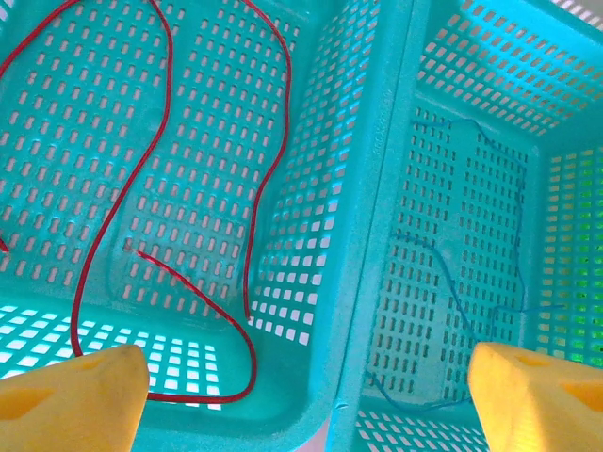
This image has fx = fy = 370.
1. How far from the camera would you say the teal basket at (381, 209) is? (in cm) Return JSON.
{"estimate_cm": 19.9}
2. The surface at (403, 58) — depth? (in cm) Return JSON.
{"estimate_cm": 22.0}
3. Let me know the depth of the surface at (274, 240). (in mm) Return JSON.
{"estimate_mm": 260}
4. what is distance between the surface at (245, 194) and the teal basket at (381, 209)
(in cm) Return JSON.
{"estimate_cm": 12.0}
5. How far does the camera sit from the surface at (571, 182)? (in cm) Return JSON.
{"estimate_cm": 35.5}
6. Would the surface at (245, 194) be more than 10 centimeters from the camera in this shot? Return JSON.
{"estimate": true}
